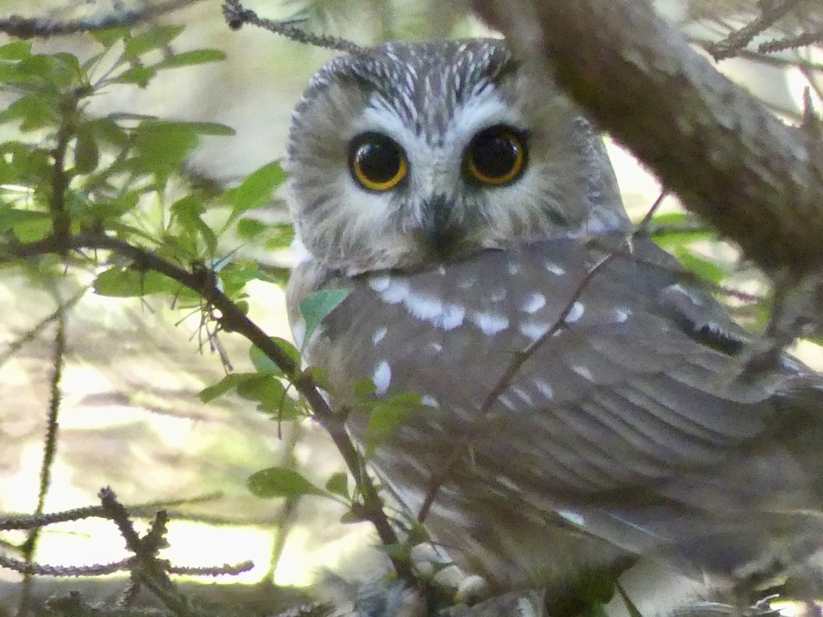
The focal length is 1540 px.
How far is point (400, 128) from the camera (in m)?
0.44
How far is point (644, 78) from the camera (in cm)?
34.9
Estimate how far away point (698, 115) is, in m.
0.36
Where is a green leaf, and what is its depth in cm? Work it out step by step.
Location: (279, 484)
Endpoints: (246, 480), (321, 491)
Apparent size = √((321 − 246)² + (491 − 480)²) = 76 px
True size ≈ 1.5 cm
Distance from the camera = focal length × true size ÷ apparent size = 1540 × 1.5 ÷ 76 = 30.4 cm
